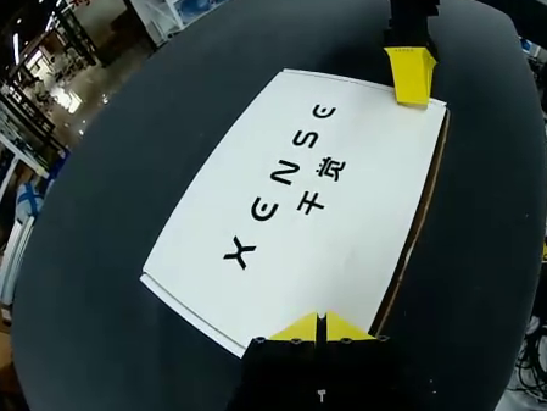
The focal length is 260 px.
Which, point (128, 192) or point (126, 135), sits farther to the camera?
point (126, 135)

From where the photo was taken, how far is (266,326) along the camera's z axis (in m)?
0.114

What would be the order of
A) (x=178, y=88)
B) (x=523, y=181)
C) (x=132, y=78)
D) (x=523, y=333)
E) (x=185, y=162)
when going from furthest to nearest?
(x=132, y=78) > (x=178, y=88) > (x=185, y=162) > (x=523, y=181) > (x=523, y=333)

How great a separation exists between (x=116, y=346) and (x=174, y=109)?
27.4cm

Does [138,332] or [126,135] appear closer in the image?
[138,332]

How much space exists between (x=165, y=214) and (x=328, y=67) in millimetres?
219

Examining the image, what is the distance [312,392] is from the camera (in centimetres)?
5.9

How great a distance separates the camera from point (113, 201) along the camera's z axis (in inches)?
10.28

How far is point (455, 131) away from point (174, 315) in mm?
269

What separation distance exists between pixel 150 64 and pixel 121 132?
0.213 metres

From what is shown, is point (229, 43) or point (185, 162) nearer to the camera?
point (185, 162)

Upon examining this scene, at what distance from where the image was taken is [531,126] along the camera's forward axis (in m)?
0.145

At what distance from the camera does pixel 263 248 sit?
132 mm

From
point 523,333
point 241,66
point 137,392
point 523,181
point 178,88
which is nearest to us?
point 523,333

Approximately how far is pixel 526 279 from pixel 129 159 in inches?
16.08

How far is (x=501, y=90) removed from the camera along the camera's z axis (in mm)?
172

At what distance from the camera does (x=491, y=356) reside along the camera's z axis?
9.3 cm

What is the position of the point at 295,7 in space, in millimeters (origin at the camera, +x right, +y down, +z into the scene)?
(19, -354, 361)

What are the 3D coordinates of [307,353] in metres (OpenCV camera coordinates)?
(0.010, 0.049, 0.075)

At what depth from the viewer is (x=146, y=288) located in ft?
0.635

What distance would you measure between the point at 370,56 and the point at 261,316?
0.274m

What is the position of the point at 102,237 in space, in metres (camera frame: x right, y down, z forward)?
(-0.196, 0.031, 0.244)

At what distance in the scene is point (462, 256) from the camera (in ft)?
0.423
